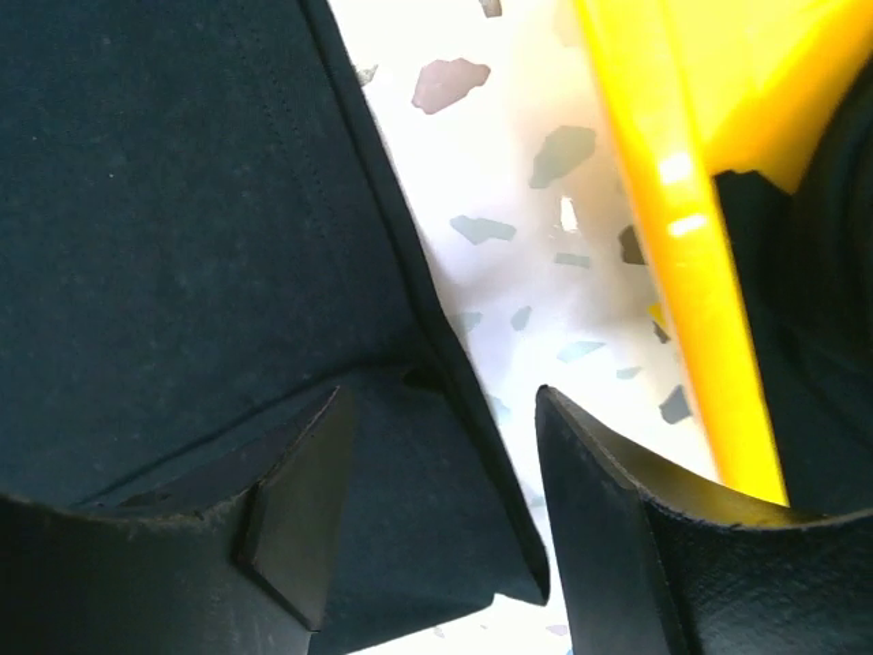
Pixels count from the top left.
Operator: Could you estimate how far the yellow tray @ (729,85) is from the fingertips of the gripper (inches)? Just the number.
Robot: 4.3
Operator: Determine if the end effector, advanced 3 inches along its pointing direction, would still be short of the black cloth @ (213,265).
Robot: no
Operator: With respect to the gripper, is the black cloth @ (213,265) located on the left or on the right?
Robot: left
